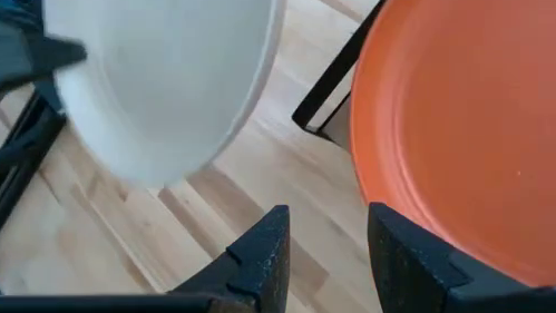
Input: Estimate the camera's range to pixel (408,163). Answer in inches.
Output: 6.8
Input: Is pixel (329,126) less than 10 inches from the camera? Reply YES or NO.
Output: YES
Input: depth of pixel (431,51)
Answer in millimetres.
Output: 171
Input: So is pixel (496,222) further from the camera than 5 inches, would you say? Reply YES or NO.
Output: YES
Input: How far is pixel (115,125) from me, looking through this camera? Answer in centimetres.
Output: 24.8
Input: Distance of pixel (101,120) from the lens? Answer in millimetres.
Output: 249
